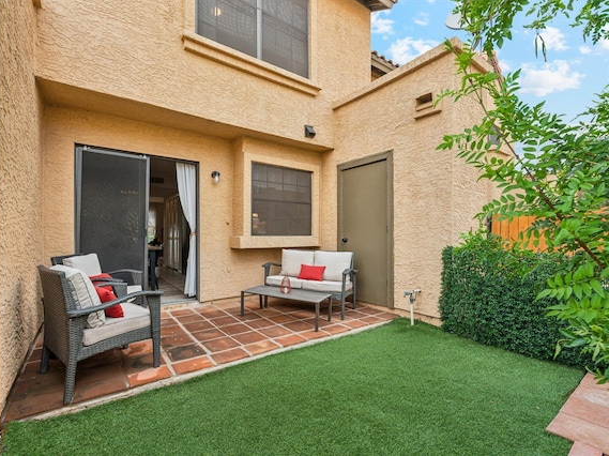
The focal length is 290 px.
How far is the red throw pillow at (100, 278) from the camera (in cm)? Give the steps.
Endpoints: (89, 278), (111, 276)
True span ≈ 33.1 cm
Apparent span = √((111 - 89)² + (278 - 276)²) = 22 px
Distance from the camera = focal length × true span / apparent span = 290 × 33.1 / 22 = 436.3 cm
